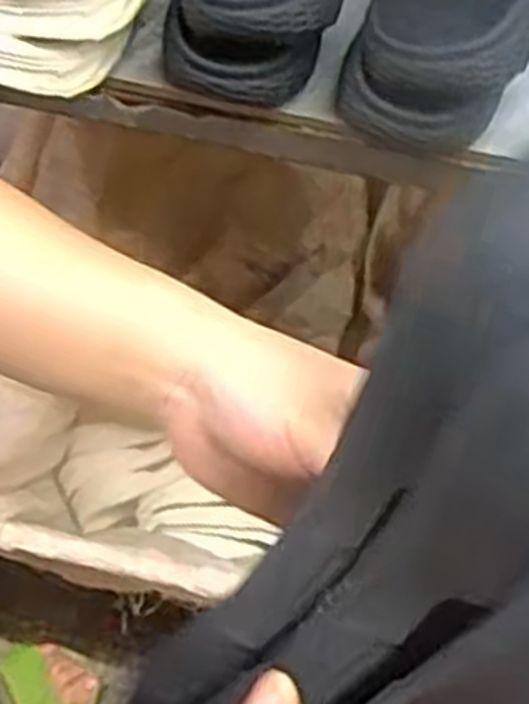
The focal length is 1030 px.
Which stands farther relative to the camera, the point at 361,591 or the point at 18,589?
the point at 18,589

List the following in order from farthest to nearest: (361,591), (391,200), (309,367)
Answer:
(391,200) > (309,367) > (361,591)

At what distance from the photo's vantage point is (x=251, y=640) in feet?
1.04

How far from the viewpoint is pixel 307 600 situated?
30.9cm

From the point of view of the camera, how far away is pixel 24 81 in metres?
0.55

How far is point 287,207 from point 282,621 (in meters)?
1.03

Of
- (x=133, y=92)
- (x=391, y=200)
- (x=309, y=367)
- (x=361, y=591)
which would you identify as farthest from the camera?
(x=391, y=200)

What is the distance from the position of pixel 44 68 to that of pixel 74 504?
0.79 metres

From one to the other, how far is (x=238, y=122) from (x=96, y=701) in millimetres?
920

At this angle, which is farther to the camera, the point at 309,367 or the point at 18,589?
the point at 18,589

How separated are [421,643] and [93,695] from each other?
1.11 meters

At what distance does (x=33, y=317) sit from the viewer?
0.40 metres

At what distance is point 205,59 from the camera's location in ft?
1.80

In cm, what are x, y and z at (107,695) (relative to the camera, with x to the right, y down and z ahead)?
(-18.9, 41.0, 131.4)

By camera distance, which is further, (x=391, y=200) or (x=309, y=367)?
(x=391, y=200)

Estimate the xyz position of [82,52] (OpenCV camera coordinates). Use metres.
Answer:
(-0.099, -0.163, 0.551)

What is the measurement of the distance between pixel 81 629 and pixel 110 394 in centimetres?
104.0

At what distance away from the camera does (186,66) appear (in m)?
0.56

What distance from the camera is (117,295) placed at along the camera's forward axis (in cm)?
39.3

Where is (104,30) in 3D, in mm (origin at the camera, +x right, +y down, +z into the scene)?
(-87, -175, 548)

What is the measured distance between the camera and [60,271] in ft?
1.30

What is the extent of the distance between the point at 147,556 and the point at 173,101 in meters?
0.49

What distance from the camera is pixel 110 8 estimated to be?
1.773 ft
